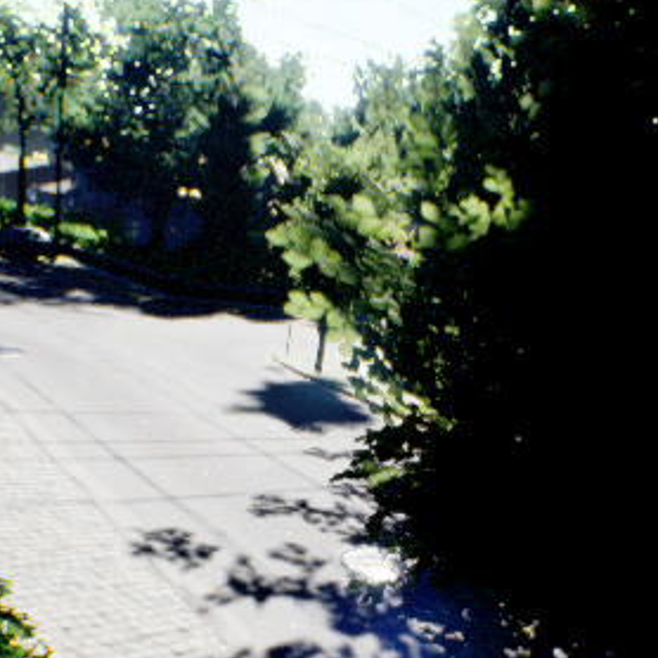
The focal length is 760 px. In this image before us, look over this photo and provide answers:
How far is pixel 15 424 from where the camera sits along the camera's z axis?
13.0 meters

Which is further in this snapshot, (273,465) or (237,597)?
(273,465)

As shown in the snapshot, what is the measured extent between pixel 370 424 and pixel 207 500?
7203mm

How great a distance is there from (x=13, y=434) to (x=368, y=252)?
10.7 metres

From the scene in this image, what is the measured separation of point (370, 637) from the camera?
24.5 ft

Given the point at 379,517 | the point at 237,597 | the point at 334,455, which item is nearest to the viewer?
the point at 379,517

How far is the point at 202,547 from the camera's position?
29.9 ft

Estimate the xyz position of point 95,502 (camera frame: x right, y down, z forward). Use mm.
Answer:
(-3138, 2360, 10040)

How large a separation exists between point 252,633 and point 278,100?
131ft

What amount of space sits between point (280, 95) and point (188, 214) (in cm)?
1482

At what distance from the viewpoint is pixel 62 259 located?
46915 mm

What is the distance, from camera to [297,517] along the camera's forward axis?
10695 millimetres

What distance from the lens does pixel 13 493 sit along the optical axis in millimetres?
9841

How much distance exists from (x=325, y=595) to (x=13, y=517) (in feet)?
12.9

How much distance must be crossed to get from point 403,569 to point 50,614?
439cm

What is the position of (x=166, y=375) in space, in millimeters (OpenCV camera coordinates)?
(-4039, 1261, 19261)

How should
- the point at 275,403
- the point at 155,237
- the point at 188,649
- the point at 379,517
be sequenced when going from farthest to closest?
the point at 155,237
the point at 275,403
the point at 188,649
the point at 379,517

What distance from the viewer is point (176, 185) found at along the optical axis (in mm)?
43329

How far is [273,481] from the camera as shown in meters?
12.2

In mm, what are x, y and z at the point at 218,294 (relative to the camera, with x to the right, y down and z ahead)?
(-5334, -1372, 38357)

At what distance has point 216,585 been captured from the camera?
8148 millimetres

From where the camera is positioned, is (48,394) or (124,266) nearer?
(48,394)
